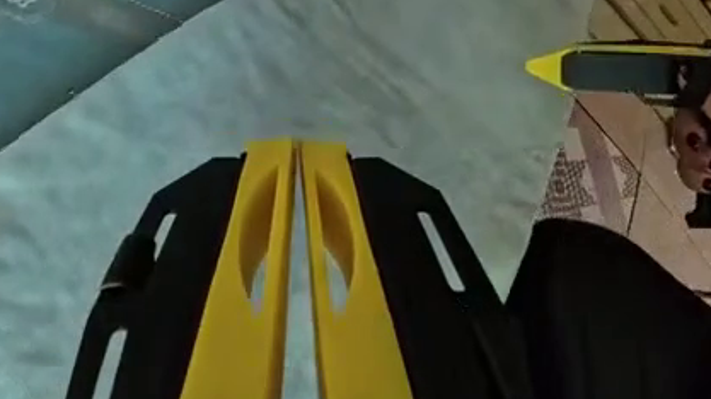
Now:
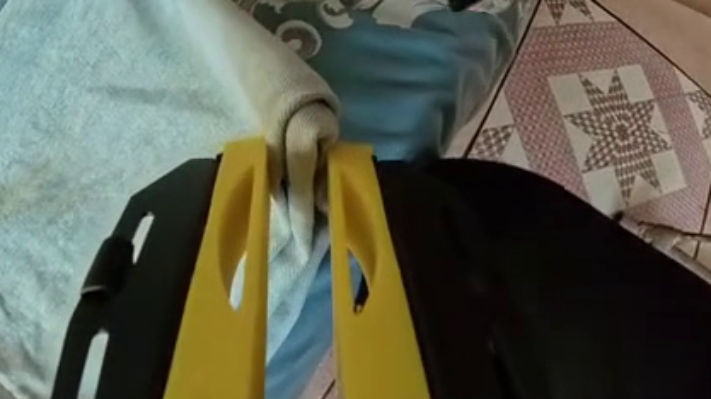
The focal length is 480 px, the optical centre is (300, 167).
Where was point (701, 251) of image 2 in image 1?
hidden
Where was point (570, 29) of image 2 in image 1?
hidden
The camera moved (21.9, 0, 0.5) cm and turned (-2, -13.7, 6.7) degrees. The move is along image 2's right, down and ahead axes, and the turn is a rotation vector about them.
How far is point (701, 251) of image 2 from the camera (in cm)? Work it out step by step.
Same point in image 1: hidden, so can't triangulate
Depth by eye ≈ 101.3 cm
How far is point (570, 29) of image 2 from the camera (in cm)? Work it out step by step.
Same point in image 1: hidden, so can't triangulate
Depth by eye ≈ 114.5 cm
